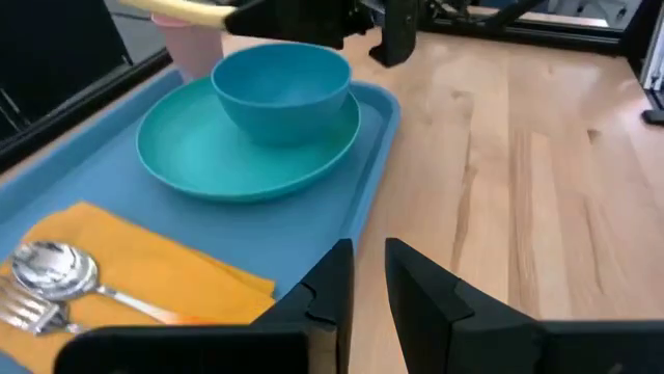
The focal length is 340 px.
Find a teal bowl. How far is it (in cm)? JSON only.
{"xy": [282, 88], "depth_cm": 41.7}
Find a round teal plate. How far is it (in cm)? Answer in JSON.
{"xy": [197, 156], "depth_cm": 37.6}
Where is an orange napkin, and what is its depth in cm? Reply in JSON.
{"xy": [136, 264], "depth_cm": 27.2}
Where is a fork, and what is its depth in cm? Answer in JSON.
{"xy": [25, 310], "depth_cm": 23.9}
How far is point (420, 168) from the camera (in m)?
0.373
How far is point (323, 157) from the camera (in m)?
0.372
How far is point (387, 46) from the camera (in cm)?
19.9
